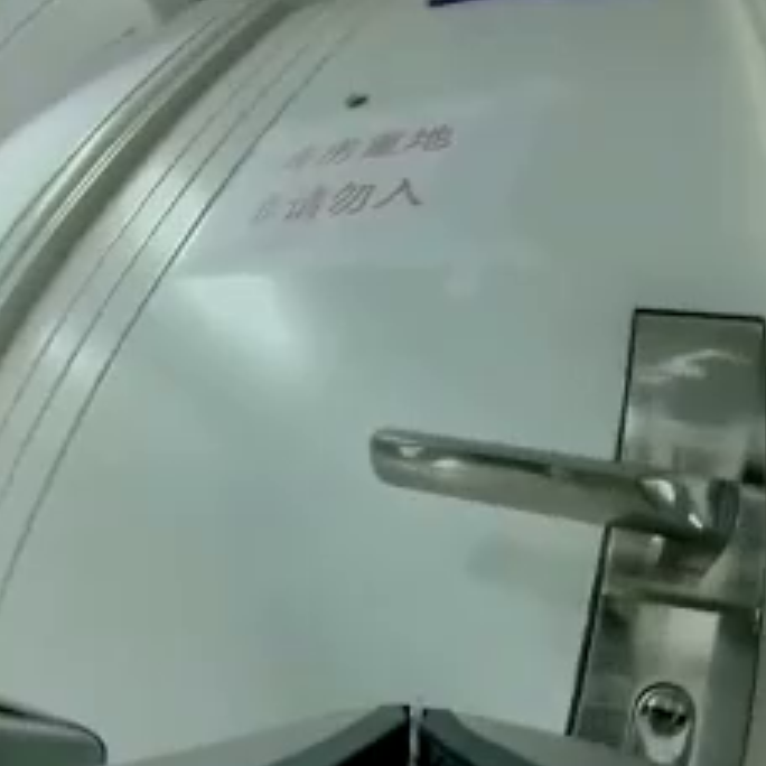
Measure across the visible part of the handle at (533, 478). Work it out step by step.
True span ~ 13.0 cm
Edges: (370, 449), (734, 515)
Apparent span = sqrt((734 - 370)**2 + (515 - 449)**2) = 370 px
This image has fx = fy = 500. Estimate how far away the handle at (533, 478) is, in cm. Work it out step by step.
Depth = focal length * true span / apparent span = 500 * 13.0 / 370 = 17.6 cm
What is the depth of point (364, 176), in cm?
40.5
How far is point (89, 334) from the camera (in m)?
0.45
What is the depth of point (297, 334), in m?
0.34
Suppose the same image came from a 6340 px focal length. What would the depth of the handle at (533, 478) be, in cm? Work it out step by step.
Depth = focal length * true span / apparent span = 6340 * 13.0 / 370 = 222.8 cm
